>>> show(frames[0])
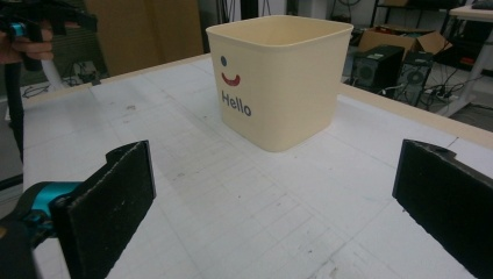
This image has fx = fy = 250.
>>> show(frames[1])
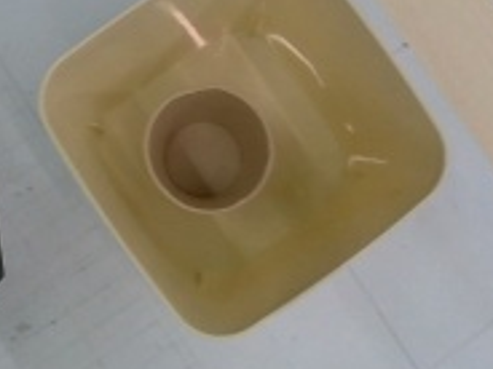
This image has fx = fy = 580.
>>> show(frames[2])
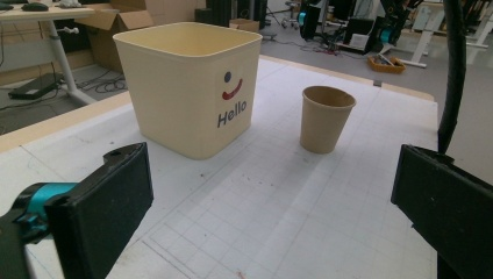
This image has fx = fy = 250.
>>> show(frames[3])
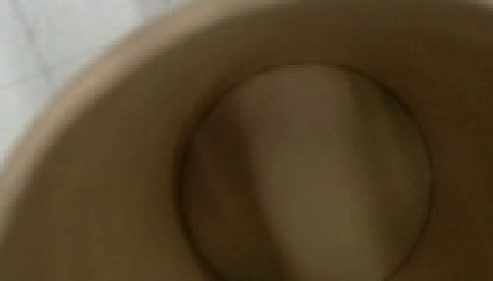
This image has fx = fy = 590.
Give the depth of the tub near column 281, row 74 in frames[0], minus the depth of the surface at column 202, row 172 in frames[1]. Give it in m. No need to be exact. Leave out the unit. -0.12
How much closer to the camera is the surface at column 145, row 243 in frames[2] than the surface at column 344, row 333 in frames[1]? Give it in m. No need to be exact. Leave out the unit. 0.18
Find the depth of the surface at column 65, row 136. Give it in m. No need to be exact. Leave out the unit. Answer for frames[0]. 0.41
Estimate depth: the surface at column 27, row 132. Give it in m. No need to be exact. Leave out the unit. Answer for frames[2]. 0.39
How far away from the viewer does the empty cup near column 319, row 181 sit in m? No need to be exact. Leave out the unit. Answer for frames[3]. 0.12
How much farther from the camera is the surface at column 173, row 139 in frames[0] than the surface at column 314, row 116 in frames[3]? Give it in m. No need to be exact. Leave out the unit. 0.26
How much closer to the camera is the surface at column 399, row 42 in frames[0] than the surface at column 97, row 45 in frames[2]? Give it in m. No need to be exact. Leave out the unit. 0.32
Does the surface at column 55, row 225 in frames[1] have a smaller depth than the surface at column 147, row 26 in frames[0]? Yes.
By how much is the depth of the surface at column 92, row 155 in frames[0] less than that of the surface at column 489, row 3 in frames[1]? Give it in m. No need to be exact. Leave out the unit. 0.08
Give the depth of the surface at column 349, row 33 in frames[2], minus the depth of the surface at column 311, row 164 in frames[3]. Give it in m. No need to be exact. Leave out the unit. 2.92
